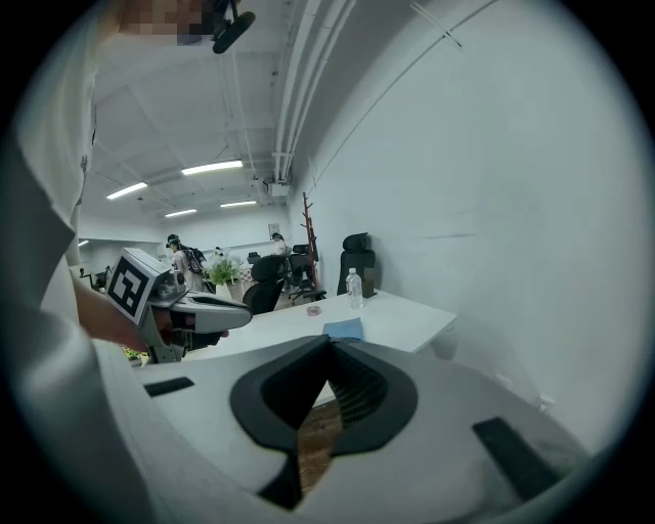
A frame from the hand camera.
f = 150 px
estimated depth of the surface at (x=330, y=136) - 1.659 meters
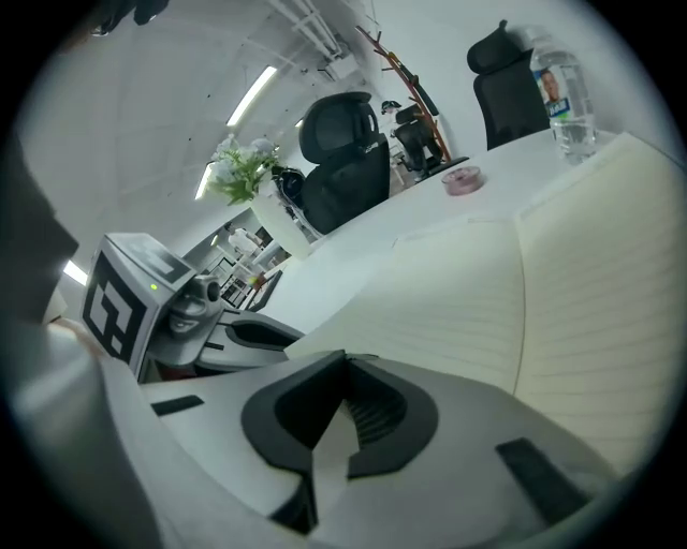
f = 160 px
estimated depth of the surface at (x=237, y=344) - 0.098 meters
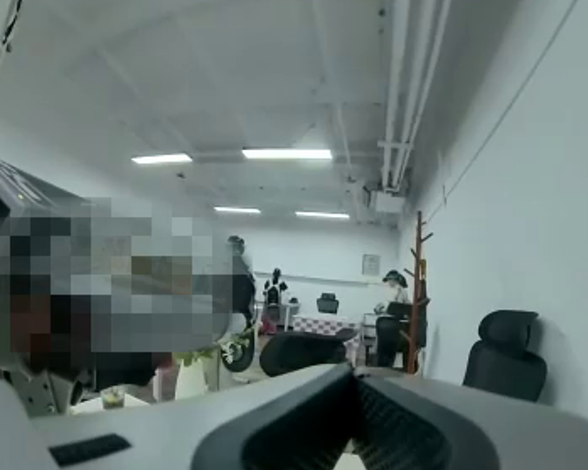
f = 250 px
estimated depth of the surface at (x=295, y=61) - 2.563 meters
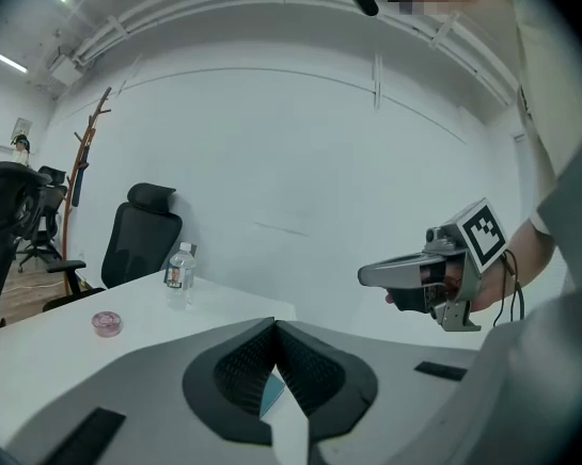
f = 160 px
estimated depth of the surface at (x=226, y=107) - 0.835 meters
